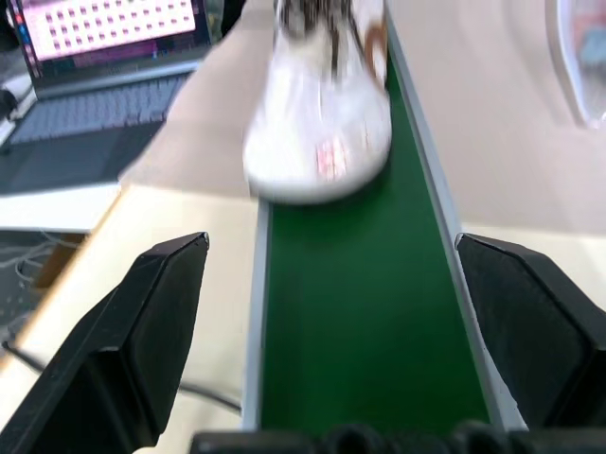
Camera distance of the surface at x=168, y=90?
Approx. 568 millimeters
Camera distance of the surface at x=52, y=87?
Approx. 597 millimeters
Camera distance of the surface at x=142, y=197?
Approx. 298 millimeters
Camera distance of the surface at x=162, y=184?
Approx. 305 millimeters
Camera distance of the surface at x=131, y=338?
Approx. 61 millimeters
